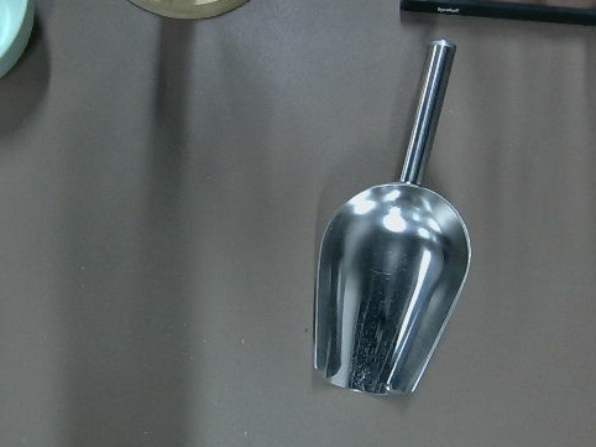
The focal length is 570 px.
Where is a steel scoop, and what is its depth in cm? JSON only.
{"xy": [393, 286], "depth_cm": 38.2}
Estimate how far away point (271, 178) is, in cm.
41.5
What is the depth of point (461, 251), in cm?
37.4
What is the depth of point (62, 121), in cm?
41.5
